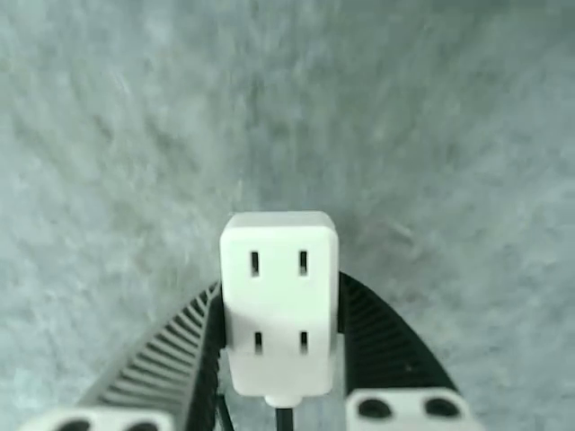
Camera distance of the white outlet block at (279, 243)? Give it in metres.
Answer: 0.100 m
What's the distance between the surface at (500, 409) and the surface at (337, 288)? Give it in metres.
Answer: 0.134 m
For the surface at (500, 409) and the surface at (313, 235), how much farther from the camera is the first? Give it in metres.
Answer: 0.085 m
i need the depth for the surface at (337, 288)
Give it in metres.
Answer: 0.104 m
Checking: how far is the surface at (362, 308) from my camera right now? Give it in metres.
Answer: 0.105 m
Distance between the surface at (313, 235) and the white outlet block at (279, 243) please
Give it in metres.
Answer: 0.008 m
Roughly how much farther back than the surface at (364, 344) is the surface at (437, 326)? Give it in metres.
Answer: 0.058 m
